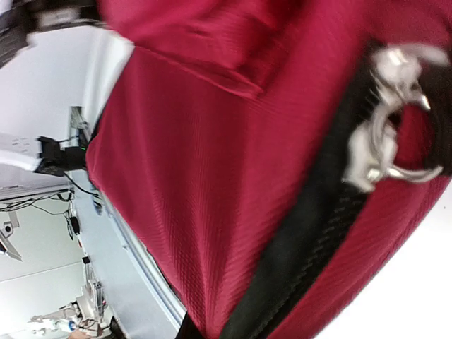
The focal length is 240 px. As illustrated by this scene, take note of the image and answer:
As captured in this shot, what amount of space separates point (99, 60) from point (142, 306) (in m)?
0.59

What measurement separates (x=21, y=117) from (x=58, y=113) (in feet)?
0.41

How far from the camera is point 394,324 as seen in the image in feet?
0.45

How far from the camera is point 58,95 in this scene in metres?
0.59

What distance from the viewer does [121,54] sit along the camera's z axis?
407mm

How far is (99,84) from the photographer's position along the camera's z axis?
1.667 ft

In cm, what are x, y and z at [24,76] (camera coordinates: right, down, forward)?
(-53.1, -25.3, 47.5)

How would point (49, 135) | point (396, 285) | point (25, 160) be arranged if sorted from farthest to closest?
point (49, 135) > point (25, 160) > point (396, 285)

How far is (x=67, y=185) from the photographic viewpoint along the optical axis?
0.78 m

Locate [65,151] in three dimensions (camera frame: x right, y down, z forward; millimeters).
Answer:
(-388, -46, 521)

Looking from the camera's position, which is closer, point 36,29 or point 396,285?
point 396,285

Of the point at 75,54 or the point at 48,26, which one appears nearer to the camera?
the point at 48,26

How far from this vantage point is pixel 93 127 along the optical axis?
1.716 feet

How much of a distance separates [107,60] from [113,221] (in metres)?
0.36

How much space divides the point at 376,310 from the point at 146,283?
1.286ft

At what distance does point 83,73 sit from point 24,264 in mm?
1525

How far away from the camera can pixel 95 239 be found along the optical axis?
0.65 metres

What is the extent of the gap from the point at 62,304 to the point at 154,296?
2.06 metres

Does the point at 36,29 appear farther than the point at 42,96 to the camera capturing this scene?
No

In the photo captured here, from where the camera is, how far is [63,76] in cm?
55.7

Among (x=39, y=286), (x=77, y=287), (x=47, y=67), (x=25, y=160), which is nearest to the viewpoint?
(x=25, y=160)

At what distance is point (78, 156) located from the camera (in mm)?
545

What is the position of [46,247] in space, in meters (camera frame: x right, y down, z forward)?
(-1.220, 0.543, 1.347)
